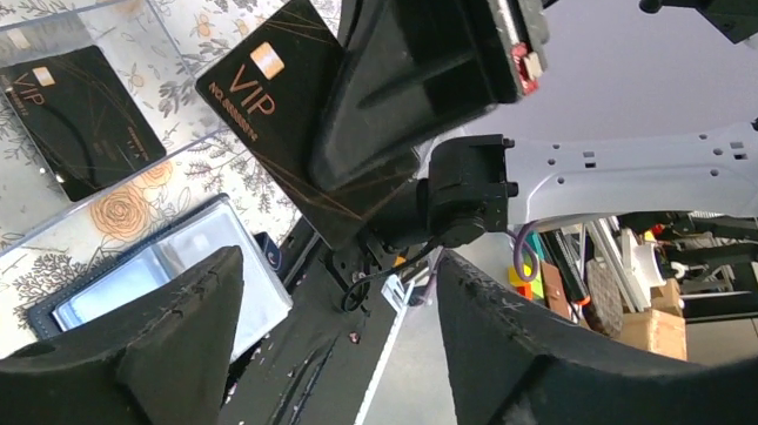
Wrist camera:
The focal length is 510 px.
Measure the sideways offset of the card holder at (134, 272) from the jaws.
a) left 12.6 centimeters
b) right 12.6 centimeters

a

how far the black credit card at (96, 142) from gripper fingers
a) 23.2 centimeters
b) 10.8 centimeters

a

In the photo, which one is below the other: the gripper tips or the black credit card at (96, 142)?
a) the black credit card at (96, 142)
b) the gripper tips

b

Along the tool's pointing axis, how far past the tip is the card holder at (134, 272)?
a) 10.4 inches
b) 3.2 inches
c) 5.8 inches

b

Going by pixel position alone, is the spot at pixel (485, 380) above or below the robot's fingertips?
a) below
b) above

a

